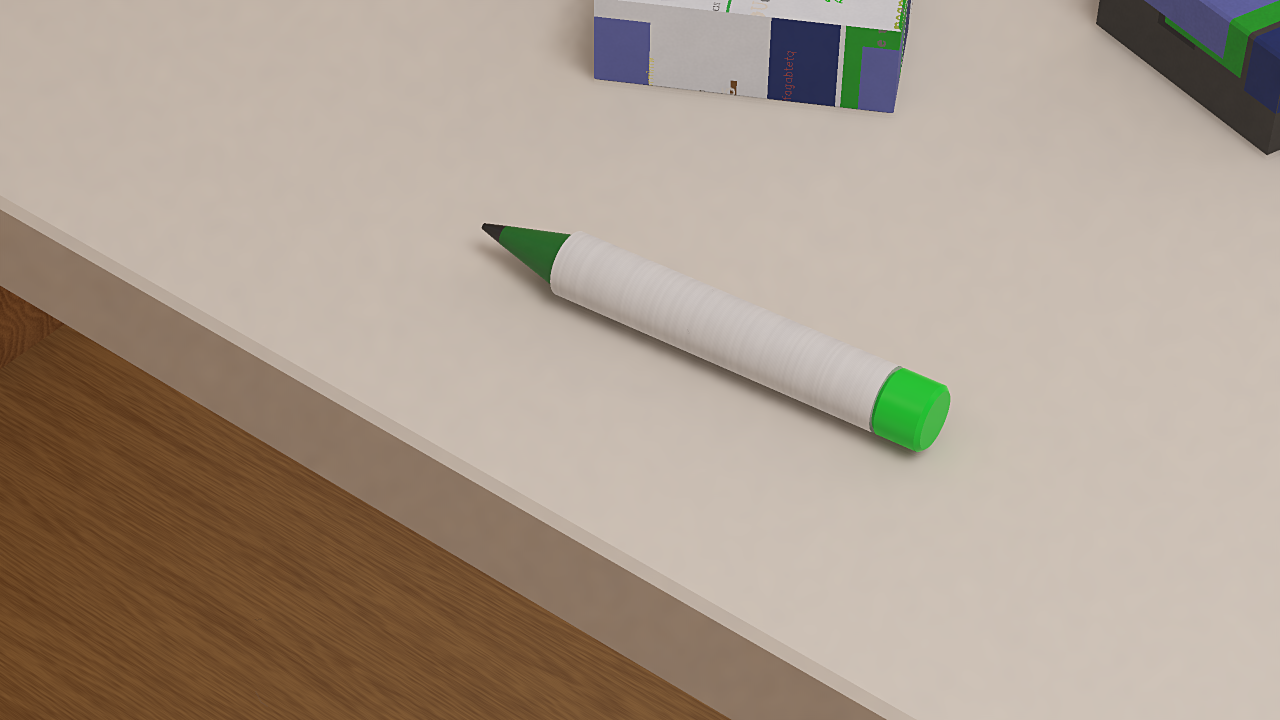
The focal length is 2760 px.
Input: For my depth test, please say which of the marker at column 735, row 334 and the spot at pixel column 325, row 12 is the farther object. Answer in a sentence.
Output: The spot at pixel column 325, row 12 is more distant.
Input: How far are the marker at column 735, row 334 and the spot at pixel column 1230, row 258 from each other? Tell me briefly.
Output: About 0.122 m.
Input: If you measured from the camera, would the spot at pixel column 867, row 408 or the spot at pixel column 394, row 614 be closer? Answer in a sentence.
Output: The spot at pixel column 867, row 408 is nearer the lens.
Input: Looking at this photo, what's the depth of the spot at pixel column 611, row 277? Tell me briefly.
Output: Approximately 0.597 m.
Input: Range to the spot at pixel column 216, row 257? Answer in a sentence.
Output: I'd say 0.621 m.
